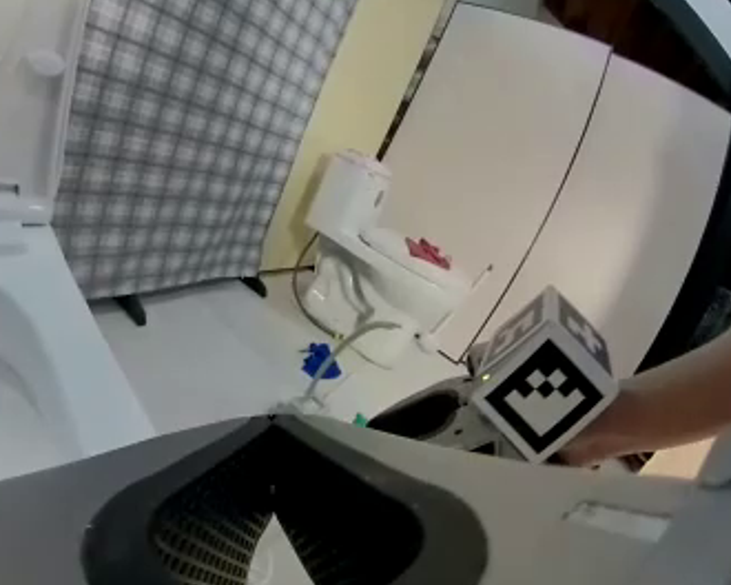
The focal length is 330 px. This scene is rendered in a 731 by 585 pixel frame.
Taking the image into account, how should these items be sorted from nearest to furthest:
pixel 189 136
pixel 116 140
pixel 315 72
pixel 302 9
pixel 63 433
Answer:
pixel 63 433 < pixel 116 140 < pixel 189 136 < pixel 302 9 < pixel 315 72

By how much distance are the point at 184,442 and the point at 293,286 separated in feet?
4.677

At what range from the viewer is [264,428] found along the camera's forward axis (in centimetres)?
9.9

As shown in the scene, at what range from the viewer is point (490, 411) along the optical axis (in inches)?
8.17

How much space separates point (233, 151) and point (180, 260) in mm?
366

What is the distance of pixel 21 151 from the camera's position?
20.1cm

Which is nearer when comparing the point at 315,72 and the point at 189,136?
the point at 189,136

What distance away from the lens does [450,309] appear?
1247mm

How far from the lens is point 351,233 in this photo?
121.8 centimetres

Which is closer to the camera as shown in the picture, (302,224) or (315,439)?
(315,439)

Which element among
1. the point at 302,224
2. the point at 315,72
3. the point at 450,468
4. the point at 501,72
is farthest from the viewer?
the point at 501,72

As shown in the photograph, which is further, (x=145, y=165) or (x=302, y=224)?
(x=302, y=224)

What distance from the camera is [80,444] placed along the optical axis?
0.469 feet

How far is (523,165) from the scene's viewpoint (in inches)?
63.27

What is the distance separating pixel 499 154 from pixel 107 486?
6.184ft

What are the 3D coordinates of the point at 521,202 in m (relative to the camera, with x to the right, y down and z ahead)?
(0.778, -0.411, 1.636)

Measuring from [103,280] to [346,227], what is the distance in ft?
2.719

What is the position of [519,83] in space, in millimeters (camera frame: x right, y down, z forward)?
(848, -1010, 1544)

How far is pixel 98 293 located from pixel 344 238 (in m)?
0.827

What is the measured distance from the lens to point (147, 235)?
2.379ft

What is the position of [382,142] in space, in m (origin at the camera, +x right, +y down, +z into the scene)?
(0.121, -0.803, 1.756)

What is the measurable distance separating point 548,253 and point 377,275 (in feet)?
3.069

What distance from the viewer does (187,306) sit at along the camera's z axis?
3.183 feet
